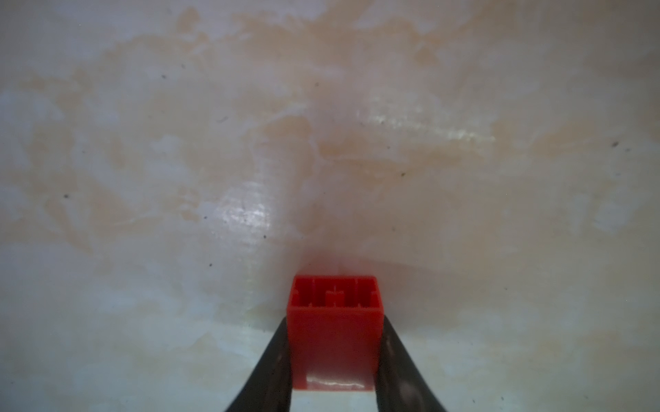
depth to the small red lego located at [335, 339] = 7.6 cm.
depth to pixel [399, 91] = 6.6 cm.
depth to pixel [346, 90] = 6.6 cm.
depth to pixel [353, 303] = 8.6 cm.
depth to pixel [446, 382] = 10.9 cm.
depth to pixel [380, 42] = 6.2 cm.
